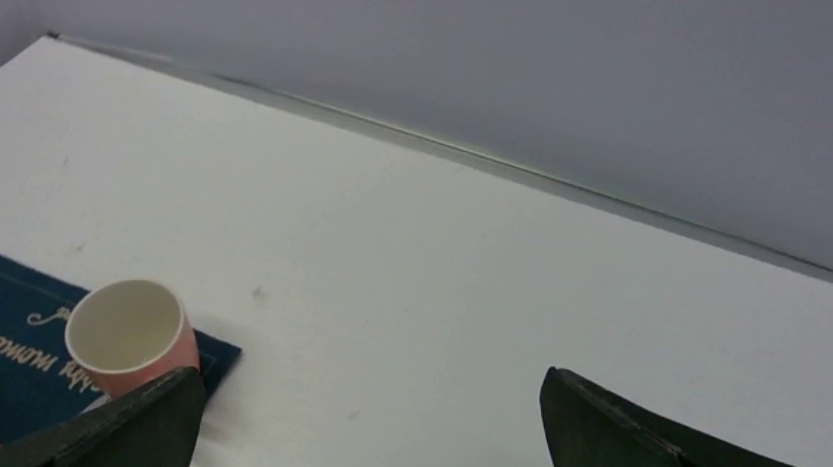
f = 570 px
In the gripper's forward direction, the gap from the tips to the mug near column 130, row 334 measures 18 cm.
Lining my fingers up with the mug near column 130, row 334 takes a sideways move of 18 cm to the left.
